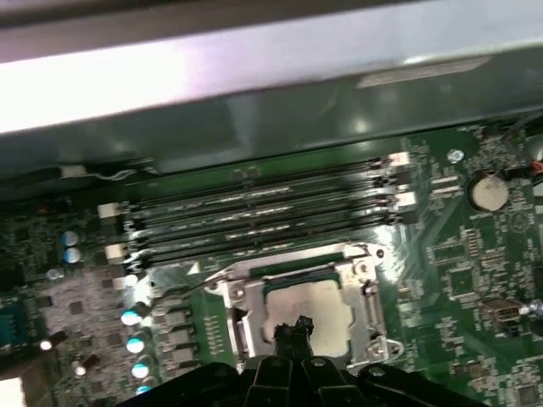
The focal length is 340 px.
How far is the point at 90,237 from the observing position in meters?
0.182

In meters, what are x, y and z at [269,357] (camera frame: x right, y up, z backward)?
(0.000, -0.049, -0.110)

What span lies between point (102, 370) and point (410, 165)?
0.207 metres

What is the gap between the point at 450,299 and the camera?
19.4 cm

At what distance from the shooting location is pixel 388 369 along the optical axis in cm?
10.5

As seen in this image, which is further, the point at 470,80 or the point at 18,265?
the point at 18,265

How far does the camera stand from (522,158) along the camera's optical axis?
0.633 ft

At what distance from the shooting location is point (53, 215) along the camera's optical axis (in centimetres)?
18.1

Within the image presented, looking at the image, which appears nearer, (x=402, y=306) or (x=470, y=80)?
(x=470, y=80)

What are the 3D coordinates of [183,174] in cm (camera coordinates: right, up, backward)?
(-4.7, 1.8, -18.3)

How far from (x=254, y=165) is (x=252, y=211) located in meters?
0.025

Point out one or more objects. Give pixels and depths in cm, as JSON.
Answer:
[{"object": "green motherboard", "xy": [476, 254], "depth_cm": 19.4}]

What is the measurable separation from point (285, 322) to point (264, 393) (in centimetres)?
9.5

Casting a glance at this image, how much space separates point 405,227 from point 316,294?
0.064 m

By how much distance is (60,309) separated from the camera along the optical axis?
183 millimetres

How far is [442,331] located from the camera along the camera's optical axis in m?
0.194

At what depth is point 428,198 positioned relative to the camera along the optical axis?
192 millimetres

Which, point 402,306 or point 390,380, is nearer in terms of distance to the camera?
point 390,380
